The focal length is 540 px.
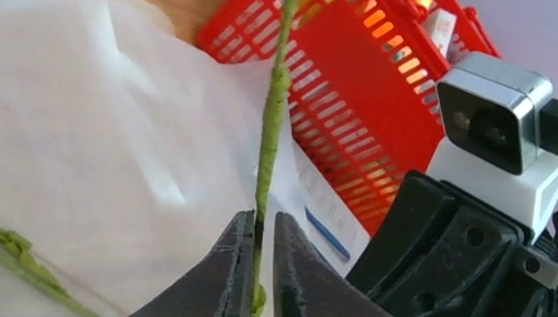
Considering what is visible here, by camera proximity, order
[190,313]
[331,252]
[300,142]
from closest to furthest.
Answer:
[190,313] → [331,252] → [300,142]

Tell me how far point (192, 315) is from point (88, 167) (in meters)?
0.394

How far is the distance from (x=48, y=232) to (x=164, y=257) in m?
0.108

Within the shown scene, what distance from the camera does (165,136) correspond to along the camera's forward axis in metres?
0.516

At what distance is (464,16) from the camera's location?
0.818 metres

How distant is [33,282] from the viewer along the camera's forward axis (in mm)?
361

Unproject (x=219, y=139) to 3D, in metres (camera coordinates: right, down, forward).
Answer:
(-0.062, -0.020, 0.562)

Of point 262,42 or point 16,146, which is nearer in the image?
point 16,146

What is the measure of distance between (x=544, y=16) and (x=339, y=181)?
431mm

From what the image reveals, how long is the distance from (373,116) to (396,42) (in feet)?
0.320

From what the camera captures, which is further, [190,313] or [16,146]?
[16,146]

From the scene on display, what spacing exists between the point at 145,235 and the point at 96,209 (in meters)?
0.050

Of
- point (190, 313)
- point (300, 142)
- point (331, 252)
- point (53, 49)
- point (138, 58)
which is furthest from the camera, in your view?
point (300, 142)

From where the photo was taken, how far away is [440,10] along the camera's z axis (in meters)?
0.763

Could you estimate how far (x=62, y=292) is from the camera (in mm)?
372

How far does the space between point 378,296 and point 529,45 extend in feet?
2.478

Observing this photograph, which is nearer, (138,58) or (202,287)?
(202,287)

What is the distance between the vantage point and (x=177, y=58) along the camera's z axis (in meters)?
0.573

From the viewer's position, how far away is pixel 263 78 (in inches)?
25.16

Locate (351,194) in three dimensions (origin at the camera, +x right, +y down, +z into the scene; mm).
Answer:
(95, 48, 724)

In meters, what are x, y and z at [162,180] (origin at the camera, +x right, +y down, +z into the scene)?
(-0.109, 0.021, 0.505)

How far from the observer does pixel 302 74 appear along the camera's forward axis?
0.631m

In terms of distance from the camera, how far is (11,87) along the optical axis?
1.377ft
